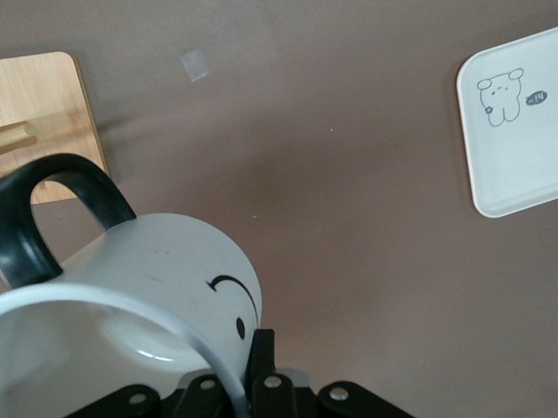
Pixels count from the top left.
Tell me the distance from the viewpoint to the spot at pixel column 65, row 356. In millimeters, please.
157 millimeters
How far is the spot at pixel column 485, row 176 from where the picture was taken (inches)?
20.6 inches
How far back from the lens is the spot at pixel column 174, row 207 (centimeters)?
49.1 centimeters
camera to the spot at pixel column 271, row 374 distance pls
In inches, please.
4.8 inches
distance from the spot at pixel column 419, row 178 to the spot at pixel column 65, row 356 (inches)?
18.0 inches
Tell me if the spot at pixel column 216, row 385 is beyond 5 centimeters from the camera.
yes
